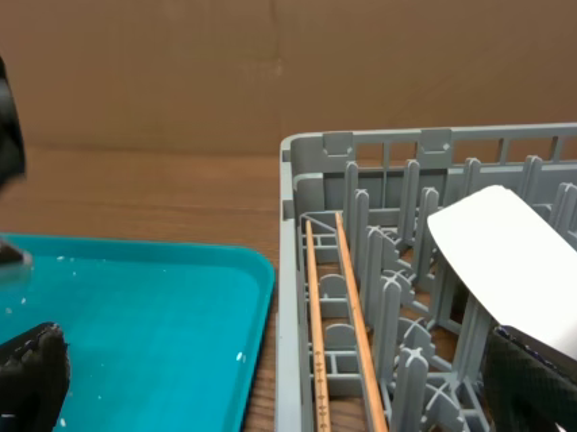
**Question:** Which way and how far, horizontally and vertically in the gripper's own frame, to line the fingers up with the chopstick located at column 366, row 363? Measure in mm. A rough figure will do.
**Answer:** 54 to the right and 134 down

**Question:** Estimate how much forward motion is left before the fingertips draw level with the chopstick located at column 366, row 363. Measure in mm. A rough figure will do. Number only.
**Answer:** 123

